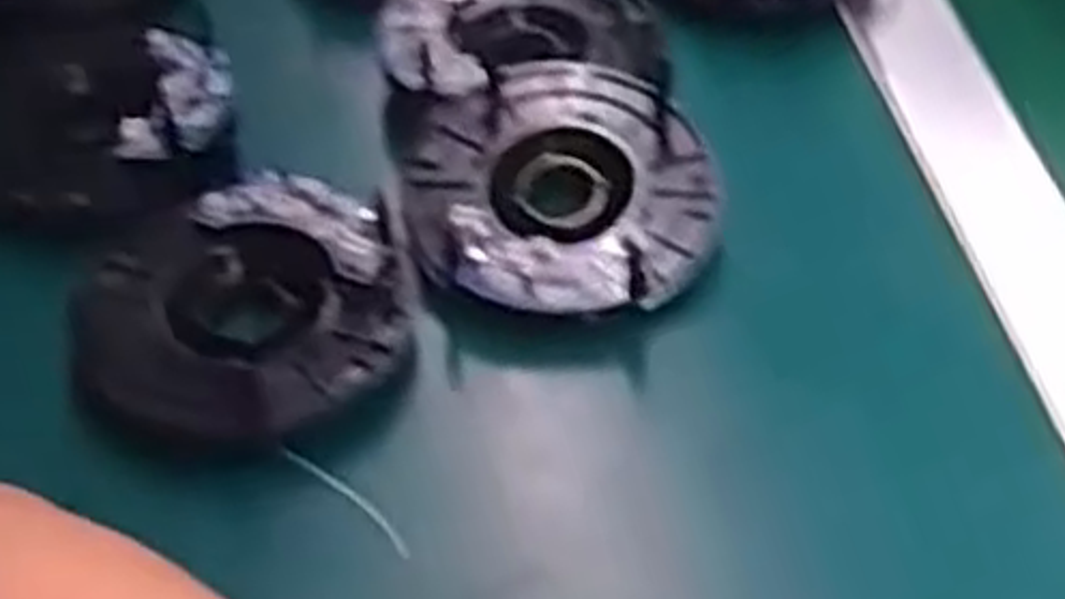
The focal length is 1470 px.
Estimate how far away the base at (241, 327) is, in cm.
45.7
